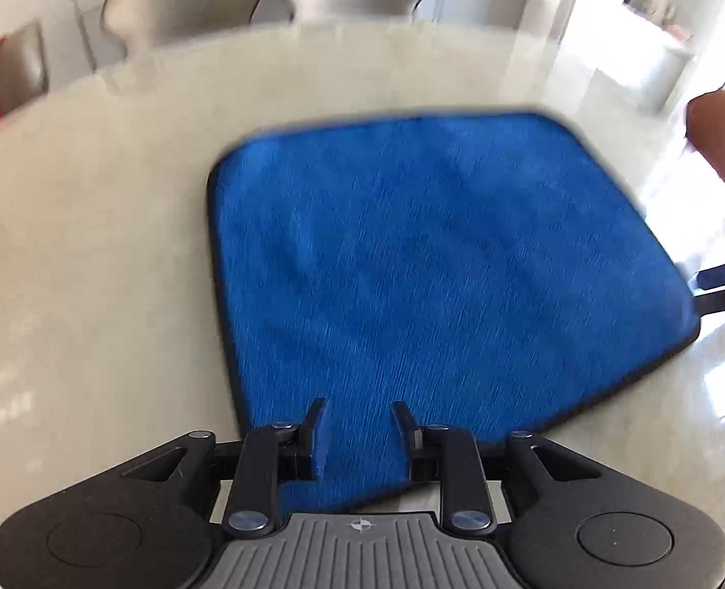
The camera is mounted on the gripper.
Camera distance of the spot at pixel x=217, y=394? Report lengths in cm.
~18.8 cm
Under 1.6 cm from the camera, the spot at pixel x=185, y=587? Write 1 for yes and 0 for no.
0
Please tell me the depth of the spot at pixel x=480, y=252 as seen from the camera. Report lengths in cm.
~25.1 cm
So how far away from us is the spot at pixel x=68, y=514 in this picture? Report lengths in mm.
~45 mm
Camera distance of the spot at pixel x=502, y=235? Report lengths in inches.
~10.3 in
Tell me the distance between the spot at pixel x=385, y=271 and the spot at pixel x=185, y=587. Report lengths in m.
~0.211 m
